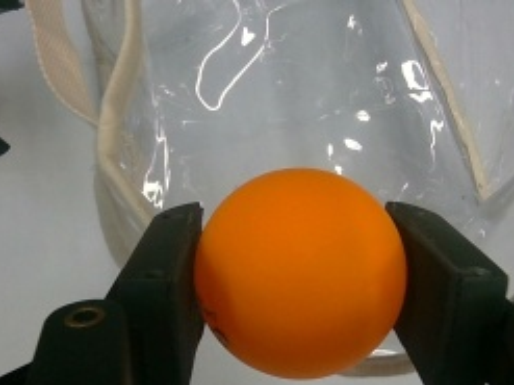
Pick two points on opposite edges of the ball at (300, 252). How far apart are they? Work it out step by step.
True size ≈ 4.3 cm
Endpoints: (300, 169), (300, 377)
Apparent size = 377 - 169 = 208 px
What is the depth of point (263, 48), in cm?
34.8
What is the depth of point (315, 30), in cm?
34.6
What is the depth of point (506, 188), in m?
0.312
